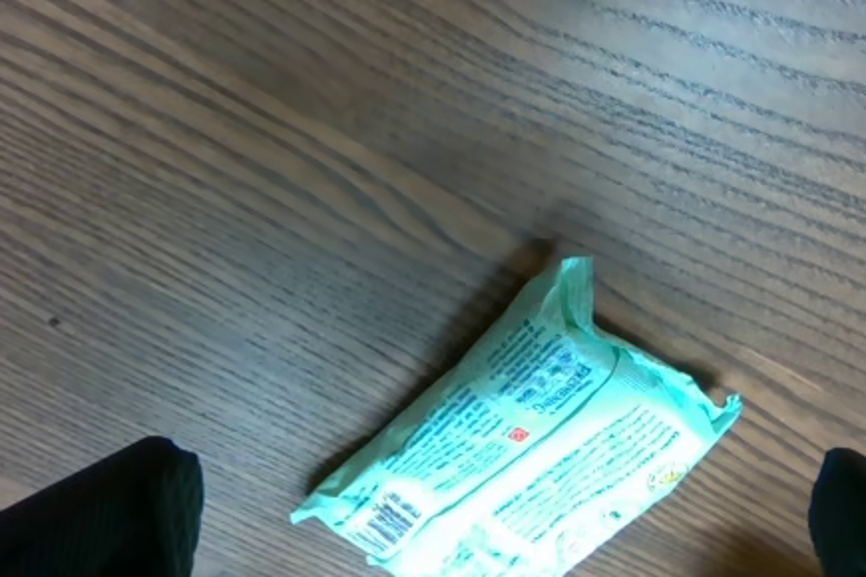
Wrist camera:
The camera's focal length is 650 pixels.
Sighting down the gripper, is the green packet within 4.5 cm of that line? no
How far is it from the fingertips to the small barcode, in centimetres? 12.2
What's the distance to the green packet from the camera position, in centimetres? 18.1
